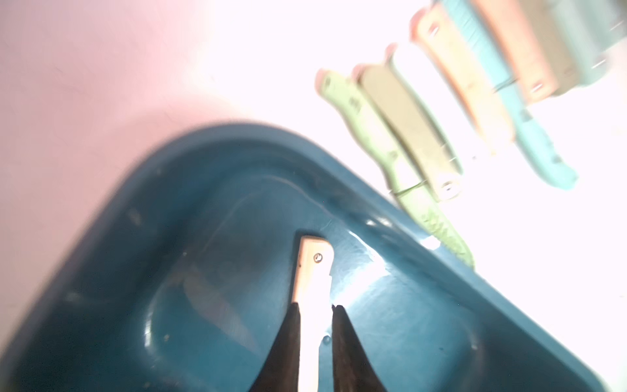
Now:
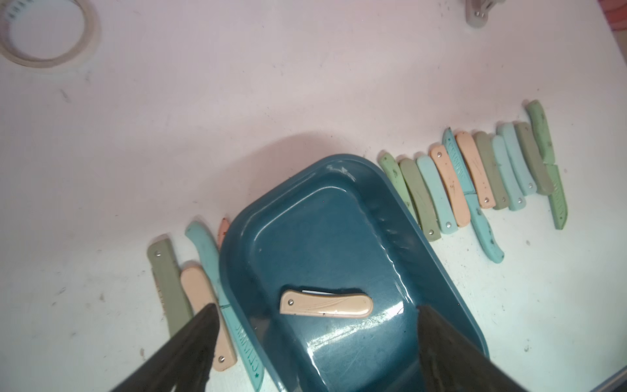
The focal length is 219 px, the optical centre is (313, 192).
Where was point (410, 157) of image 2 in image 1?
[378, 60]
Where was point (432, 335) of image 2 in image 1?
on the gripper
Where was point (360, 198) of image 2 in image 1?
[303, 179]
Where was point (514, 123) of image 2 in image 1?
out of view
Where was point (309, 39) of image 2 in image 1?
out of view
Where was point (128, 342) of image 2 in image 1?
out of view
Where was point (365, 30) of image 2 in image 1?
out of view
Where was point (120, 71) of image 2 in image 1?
out of view
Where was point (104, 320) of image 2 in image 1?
out of view
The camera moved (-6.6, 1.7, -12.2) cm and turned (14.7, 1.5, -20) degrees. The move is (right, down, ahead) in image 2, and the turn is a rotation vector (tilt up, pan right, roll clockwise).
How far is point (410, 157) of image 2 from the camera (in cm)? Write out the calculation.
In image 1: (378, 60)
Lens distortion: small, but non-square pixels can throw off triangulation
Estimated depth ≈ 27.8 cm
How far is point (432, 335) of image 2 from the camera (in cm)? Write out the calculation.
In image 1: it moves with the camera, so can't triangulate
Estimated depth ≈ 8.1 cm
